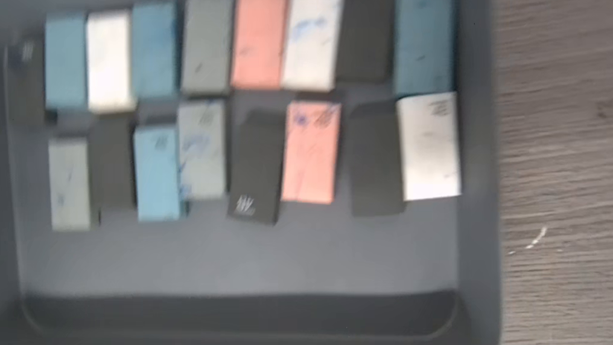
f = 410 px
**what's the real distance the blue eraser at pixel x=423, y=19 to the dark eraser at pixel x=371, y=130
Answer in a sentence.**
The vector from the blue eraser at pixel x=423, y=19 to the dark eraser at pixel x=371, y=130 has a length of 52 mm.

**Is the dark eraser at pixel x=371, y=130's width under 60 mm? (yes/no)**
Yes.

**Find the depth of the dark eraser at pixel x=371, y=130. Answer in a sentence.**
The dark eraser at pixel x=371, y=130 appears at a camera distance of 192 mm.

